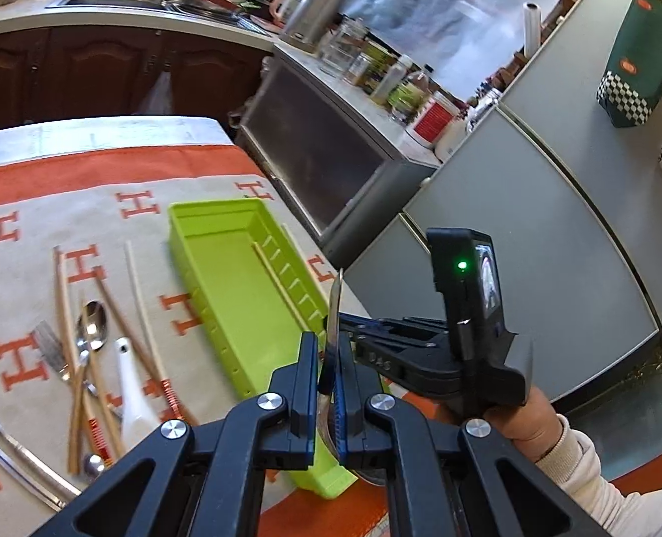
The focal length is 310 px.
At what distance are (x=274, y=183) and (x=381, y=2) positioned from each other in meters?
0.852

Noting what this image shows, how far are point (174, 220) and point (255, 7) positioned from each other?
1.097 meters

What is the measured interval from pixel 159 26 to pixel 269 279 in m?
0.808

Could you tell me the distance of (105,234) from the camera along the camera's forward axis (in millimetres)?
256

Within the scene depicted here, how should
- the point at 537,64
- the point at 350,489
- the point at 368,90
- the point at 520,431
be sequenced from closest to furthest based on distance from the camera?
the point at 520,431 < the point at 350,489 < the point at 537,64 < the point at 368,90

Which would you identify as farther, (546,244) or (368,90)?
(368,90)

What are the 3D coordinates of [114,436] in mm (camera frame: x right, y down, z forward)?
(-153, 122, 156)

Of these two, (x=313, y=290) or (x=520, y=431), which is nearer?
(x=520, y=431)

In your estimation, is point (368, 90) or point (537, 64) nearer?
point (537, 64)

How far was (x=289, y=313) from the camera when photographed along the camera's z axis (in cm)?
33.1

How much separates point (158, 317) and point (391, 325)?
0.204 meters

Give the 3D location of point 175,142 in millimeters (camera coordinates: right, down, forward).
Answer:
(-243, -199, 412)

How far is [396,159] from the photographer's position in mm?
644

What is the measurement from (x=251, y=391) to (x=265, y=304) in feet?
0.380

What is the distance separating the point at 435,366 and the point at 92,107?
40.38 inches

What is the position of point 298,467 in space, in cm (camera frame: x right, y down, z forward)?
(-0.8, 5.1, 6.7)

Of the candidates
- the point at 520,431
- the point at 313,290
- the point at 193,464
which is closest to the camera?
the point at 193,464

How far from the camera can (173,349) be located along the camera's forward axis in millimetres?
237

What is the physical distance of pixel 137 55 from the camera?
0.582 metres

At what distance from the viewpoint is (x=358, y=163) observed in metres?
0.722

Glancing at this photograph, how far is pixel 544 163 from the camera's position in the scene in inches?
17.88

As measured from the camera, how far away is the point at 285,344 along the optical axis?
304 mm

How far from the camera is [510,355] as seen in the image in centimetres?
15.8
